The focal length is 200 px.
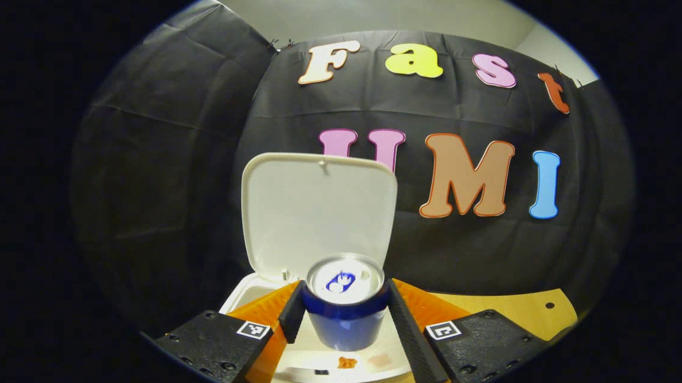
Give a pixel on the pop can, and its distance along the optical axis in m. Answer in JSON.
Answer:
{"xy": [345, 301], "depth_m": 0.103}

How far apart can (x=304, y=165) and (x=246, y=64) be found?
2.713 feet

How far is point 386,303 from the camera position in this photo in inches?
4.48

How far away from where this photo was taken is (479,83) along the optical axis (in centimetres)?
42.9

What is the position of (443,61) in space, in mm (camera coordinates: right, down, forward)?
(382, -569, 472)

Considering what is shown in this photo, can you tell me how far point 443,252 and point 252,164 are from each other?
1.974 ft

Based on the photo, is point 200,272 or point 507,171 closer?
point 507,171

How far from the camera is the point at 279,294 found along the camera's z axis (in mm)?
113

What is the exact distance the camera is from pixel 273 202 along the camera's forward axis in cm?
20.9

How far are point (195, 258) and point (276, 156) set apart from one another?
0.708 metres

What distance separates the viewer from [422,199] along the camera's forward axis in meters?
0.528

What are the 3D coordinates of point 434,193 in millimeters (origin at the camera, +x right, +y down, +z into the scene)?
(276, 6, 511)

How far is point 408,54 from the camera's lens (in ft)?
1.707

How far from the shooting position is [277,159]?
196mm

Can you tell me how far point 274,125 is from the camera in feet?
2.276

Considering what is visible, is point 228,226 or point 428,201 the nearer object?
point 428,201

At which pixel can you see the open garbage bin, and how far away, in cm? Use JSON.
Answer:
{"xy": [255, 288], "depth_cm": 20.0}

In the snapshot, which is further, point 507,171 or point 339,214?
point 507,171

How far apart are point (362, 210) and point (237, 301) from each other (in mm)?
198
